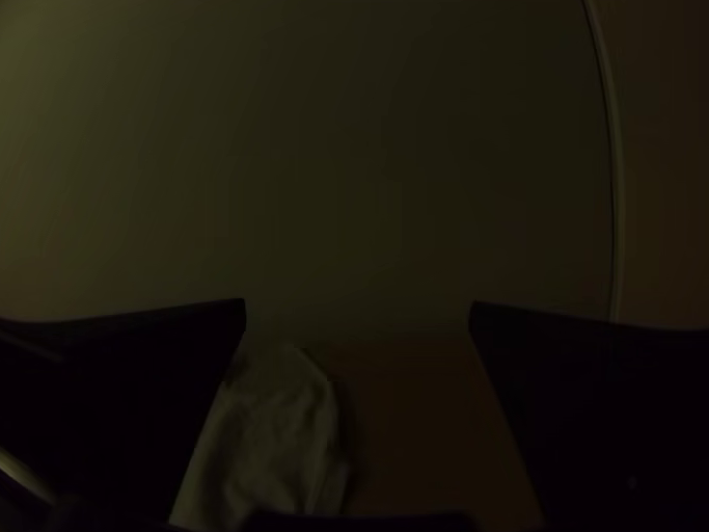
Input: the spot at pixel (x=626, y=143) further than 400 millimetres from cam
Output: yep
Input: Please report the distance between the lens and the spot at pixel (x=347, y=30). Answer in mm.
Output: approximately 517 millimetres
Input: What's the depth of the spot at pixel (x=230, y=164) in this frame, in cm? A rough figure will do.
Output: approximately 57 centimetres
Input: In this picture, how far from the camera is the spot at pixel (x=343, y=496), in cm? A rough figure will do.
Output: approximately 27 centimetres
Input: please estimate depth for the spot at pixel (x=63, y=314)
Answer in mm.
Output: approximately 638 millimetres
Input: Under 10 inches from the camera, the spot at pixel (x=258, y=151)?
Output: nope
